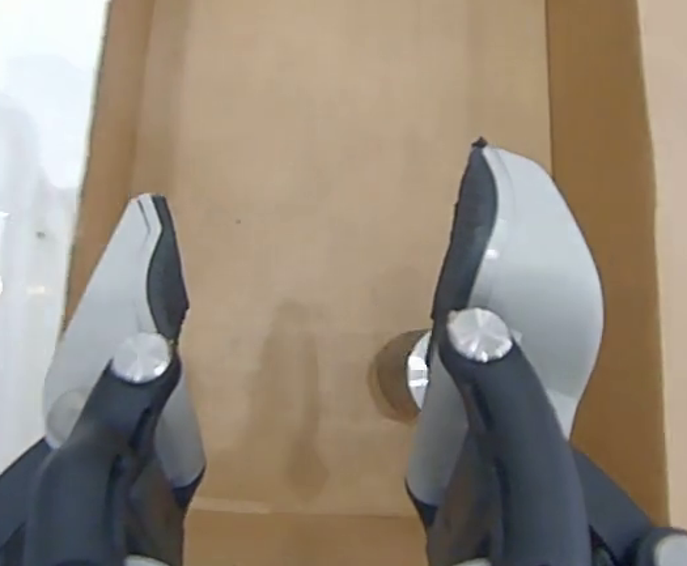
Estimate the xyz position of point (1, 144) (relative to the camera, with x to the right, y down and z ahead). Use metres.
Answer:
(-0.115, -0.045, 0.202)

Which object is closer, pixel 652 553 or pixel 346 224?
pixel 652 553

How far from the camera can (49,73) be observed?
279mm

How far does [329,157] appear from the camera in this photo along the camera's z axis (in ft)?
0.952

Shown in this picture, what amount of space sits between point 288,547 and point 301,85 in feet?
0.644

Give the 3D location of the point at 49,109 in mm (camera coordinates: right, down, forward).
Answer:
(-137, -79, 278)

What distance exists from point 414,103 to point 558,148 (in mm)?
76

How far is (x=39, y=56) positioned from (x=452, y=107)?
0.198 meters

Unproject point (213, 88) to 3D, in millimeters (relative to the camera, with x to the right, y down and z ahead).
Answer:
(-62, -91, 285)

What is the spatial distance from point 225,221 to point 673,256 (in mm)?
188

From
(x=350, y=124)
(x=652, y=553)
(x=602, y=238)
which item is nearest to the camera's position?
(x=652, y=553)

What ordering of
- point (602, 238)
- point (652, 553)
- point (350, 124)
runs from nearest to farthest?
point (652, 553), point (602, 238), point (350, 124)

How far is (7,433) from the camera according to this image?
263mm

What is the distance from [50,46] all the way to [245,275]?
14.3cm

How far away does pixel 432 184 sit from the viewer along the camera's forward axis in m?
0.297

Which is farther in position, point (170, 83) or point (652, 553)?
point (170, 83)

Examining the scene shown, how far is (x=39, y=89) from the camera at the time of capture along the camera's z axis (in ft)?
0.910

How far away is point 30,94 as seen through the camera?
0.277 metres

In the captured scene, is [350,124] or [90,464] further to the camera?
[350,124]

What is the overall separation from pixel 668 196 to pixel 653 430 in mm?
91

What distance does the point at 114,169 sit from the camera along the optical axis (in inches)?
9.66

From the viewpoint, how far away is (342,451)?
0.280 m

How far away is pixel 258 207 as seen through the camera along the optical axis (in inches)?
11.16
